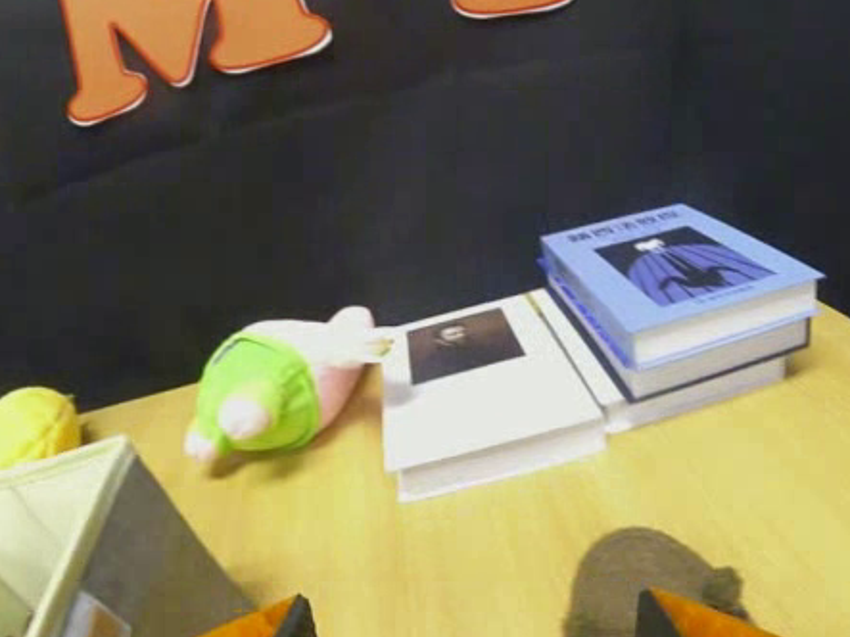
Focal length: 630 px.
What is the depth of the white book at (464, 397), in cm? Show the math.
Physical size ≈ 15.8 cm
Endpoints: (382, 419), (574, 369)
Size in the image = √((574 − 382)² + (419 − 369)²) = 198 px
Depth = focal length × physical size ÷ size in the image = 630 × 15.8 ÷ 198 = 50.3 cm
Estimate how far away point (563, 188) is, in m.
0.791
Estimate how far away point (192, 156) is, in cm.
69.1
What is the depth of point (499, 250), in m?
0.814
